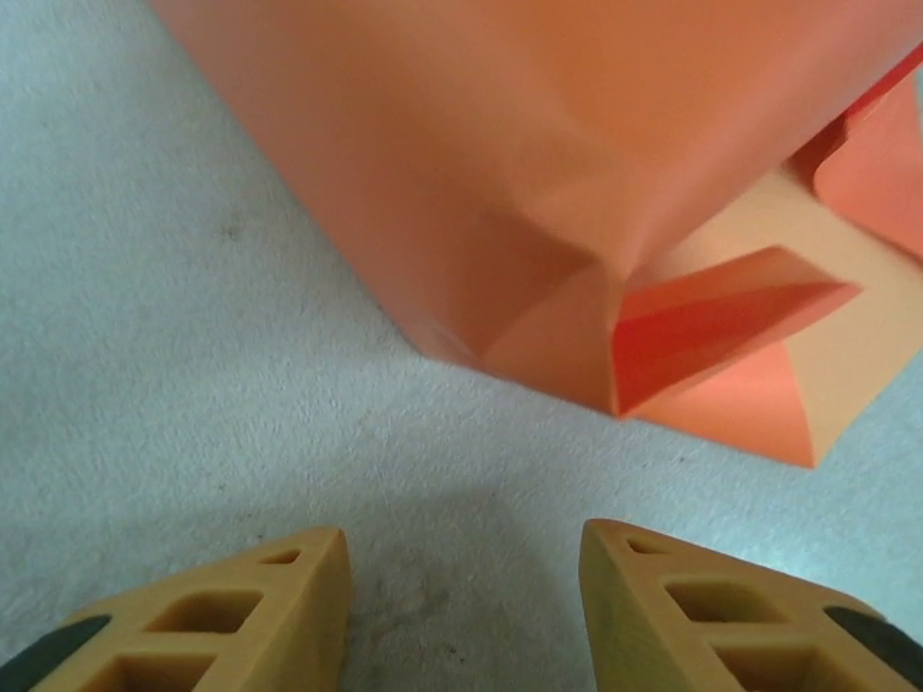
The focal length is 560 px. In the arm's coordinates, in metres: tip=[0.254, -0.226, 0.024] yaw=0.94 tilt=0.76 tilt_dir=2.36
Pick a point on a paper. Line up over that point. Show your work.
Paper: at (550, 159)
Where the gripper would land: (453, 544)
Offset right in the picture ≈ -0.003 m
Offset up in the picture ≈ 0.031 m
Picture right, in the arm's axes = (cos(yaw), sin(yaw)) = (cos(0.94), sin(0.94)) = (0.590, 0.808)
Picture up, in the arm's axes = (-sin(yaw), cos(yaw)) = (-0.808, 0.590)
Move = offset right × picture right + offset up × picture up = -0.003 × (0.590, 0.808) + 0.031 × (-0.808, 0.590) = (-0.027, 0.016) m
Goal = tip + move = (0.254, -0.226) + (-0.027, 0.016) = (0.227, -0.210) m
Distance to move = √((-0.027)² + 0.016²) = 0.031 m
Lined up to begin with (within 0.02 m)? 0.031 ≥ 0.02, so no
